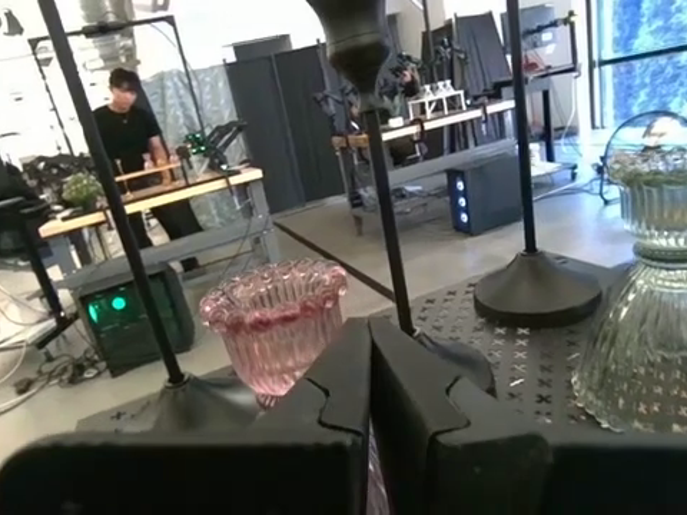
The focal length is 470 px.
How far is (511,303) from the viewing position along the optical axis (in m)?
0.258

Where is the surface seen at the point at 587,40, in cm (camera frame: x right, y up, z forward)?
(234.2, 208.4, 452.5)

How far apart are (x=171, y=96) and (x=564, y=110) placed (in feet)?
11.865

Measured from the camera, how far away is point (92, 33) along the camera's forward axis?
113.22 inches

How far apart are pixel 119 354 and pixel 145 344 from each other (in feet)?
0.471

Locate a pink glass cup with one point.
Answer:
(274,322)

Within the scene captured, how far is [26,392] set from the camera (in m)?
2.477

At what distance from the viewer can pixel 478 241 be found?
10.636 feet

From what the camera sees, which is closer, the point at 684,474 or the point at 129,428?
the point at 684,474

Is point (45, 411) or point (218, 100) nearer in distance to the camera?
point (45, 411)

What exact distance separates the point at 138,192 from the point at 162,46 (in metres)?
1.476

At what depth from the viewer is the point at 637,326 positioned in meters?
0.171

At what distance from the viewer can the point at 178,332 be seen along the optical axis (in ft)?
8.470

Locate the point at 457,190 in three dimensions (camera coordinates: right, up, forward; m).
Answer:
(0.819, 0.480, 3.386)

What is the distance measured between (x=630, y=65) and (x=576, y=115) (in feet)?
1.941

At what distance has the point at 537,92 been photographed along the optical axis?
4.075 meters

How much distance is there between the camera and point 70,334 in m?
3.024

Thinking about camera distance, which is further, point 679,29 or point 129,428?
point 679,29
